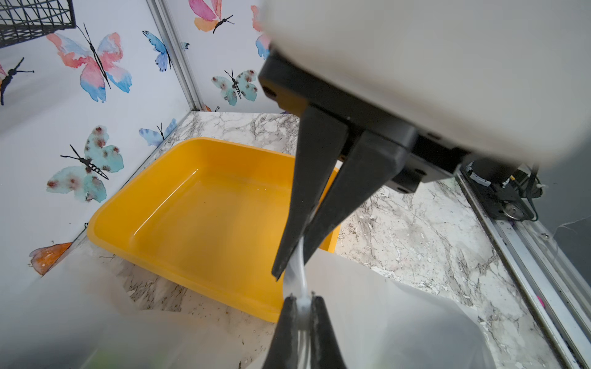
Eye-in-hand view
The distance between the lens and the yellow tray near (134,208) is 0.35m.
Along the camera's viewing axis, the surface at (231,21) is 0.57m out.
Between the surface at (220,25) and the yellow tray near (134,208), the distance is 0.52m.
